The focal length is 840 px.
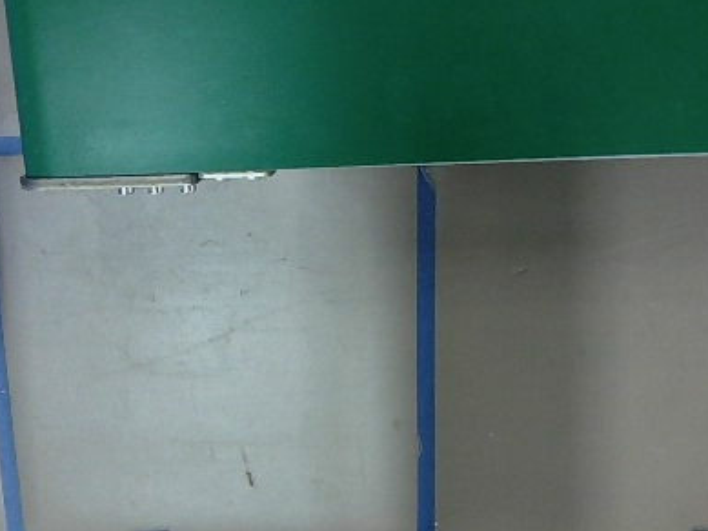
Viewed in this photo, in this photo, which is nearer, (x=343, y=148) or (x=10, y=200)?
(x=343, y=148)

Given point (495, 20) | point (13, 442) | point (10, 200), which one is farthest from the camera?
point (13, 442)

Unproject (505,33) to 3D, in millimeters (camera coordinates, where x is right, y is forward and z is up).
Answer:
(66, 363, 101)

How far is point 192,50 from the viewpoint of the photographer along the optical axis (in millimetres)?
368

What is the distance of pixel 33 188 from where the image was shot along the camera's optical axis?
15.10 inches

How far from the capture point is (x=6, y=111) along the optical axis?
1.463ft

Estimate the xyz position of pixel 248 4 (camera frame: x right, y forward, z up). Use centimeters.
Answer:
(-4.6, 36.3, 11.3)

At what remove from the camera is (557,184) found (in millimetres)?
452

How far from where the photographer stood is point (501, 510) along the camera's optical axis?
0.497 m

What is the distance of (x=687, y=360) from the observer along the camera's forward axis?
1.555 ft

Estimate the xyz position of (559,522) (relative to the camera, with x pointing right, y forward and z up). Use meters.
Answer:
(0.121, 0.499, -0.152)

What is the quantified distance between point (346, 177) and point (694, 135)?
176 mm

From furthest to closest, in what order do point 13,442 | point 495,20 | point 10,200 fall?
point 13,442 > point 10,200 > point 495,20

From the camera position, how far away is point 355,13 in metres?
0.363

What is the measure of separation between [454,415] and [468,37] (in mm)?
221

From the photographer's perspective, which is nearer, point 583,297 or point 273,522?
point 583,297

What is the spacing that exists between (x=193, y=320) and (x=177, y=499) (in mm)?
109

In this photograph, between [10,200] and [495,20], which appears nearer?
[495,20]

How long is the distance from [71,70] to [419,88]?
0.153 meters

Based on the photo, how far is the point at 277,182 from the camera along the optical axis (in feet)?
1.490

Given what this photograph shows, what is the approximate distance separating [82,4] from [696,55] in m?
0.267

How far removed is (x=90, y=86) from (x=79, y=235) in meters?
0.114

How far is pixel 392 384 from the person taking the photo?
0.480 m
